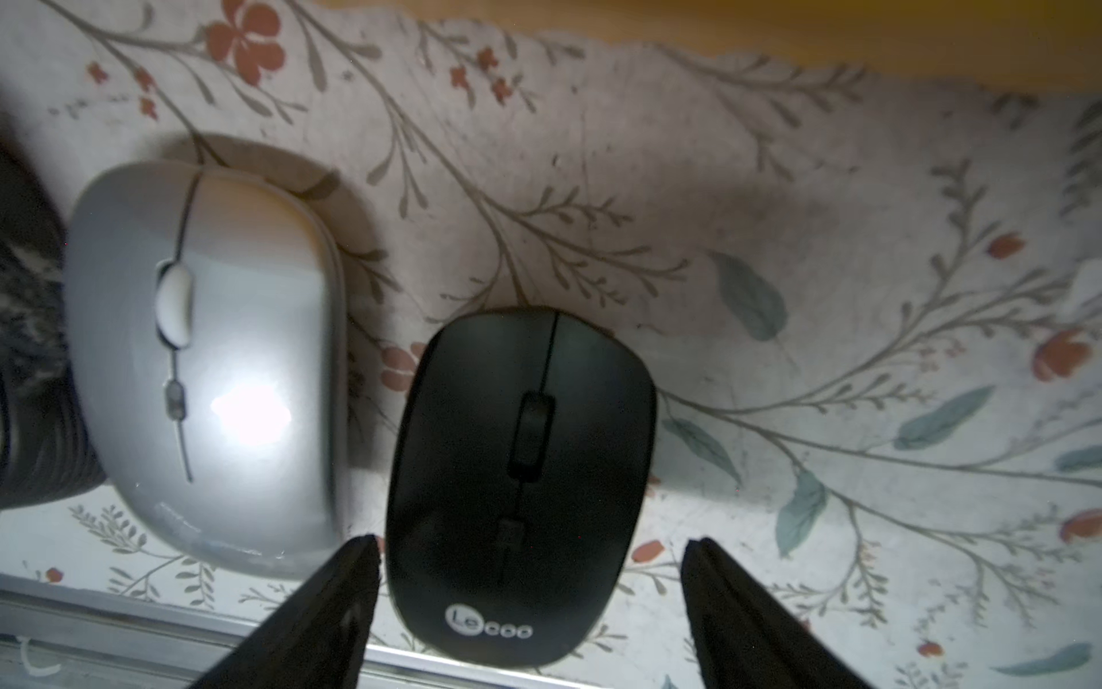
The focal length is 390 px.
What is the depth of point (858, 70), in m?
0.073
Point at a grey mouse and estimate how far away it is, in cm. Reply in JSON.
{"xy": [204, 283], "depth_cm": 7.5}
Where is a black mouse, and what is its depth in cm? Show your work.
Position in the image: (526, 436)
Edges: (394, 459), (637, 514)
Span in the image = √((637 − 394)² + (514 − 459)²) = 249 px
Physical span ≈ 5.6 cm
Distance = focal length × physical span ÷ span in the image = 390 × 5.6 ÷ 249 = 8.8 cm
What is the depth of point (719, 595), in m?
0.079
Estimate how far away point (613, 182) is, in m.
0.083
